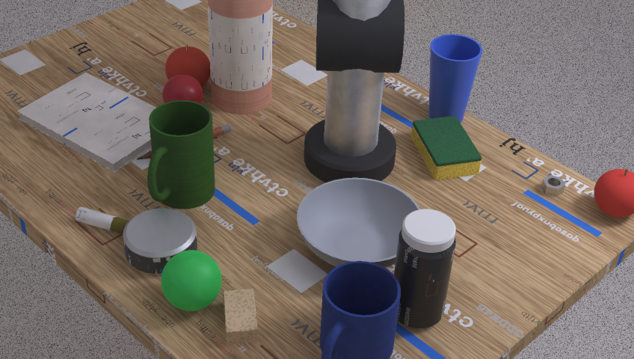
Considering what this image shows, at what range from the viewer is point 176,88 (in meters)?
1.301

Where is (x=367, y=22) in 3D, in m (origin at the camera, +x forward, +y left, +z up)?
(1.101, -0.059, 0.183)

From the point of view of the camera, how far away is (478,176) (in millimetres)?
1256

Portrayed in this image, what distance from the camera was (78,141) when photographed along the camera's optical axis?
4.128ft

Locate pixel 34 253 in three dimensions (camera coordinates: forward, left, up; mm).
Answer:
(2042, 612, -160)

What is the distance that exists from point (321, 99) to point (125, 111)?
283 mm

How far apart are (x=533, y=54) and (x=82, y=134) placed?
1793mm

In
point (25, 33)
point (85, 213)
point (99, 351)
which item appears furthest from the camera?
point (25, 33)

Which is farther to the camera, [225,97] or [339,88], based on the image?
[225,97]

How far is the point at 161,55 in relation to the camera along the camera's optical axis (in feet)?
4.786

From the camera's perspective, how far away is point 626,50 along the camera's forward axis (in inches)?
110.29

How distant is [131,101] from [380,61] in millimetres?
402

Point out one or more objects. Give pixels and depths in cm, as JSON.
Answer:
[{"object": "book", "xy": [93, 120], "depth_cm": 129.6}, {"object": "jar", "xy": [424, 266], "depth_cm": 97.5}]

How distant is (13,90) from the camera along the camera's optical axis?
1.370 metres

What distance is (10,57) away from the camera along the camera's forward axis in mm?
1438

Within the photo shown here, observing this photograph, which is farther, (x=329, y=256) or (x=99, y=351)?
(x=99, y=351)

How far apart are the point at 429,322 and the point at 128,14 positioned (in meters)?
0.803

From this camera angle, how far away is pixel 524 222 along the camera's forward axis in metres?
1.187
